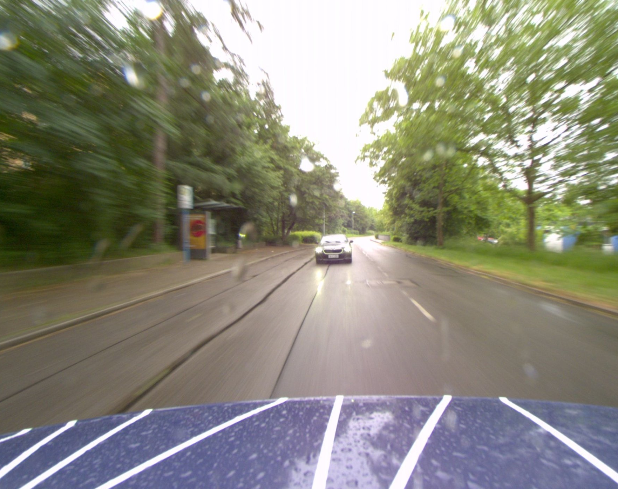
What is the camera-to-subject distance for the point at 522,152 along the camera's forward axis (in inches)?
593

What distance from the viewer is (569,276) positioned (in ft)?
30.2

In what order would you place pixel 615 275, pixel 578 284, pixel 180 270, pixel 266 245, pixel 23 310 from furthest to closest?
1. pixel 266 245
2. pixel 180 270
3. pixel 615 275
4. pixel 578 284
5. pixel 23 310

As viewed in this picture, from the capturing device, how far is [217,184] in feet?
43.0

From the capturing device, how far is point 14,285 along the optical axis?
7952 millimetres

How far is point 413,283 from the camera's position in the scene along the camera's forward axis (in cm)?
996

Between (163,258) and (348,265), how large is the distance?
8042 millimetres

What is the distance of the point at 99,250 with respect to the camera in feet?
34.9

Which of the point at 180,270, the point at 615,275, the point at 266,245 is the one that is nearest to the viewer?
the point at 615,275

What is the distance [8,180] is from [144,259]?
5542 millimetres

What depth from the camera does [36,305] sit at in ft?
23.9

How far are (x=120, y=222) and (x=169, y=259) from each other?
2.51 m

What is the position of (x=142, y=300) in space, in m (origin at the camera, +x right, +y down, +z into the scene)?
(-3.79, 1.29, 7.86)

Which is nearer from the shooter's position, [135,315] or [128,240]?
[135,315]

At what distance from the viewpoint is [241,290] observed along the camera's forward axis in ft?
31.9

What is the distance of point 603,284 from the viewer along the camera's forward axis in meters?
7.54

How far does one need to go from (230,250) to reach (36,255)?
1268cm

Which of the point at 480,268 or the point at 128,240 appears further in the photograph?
the point at 128,240

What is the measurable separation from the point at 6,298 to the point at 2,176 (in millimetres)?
2708

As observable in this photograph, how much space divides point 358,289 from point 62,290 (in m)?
7.72

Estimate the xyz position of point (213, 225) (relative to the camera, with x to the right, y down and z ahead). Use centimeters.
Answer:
(-577, -120, 2046)

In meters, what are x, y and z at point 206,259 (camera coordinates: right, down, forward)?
(-4.90, 0.71, 16.32)

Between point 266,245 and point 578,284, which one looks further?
point 266,245
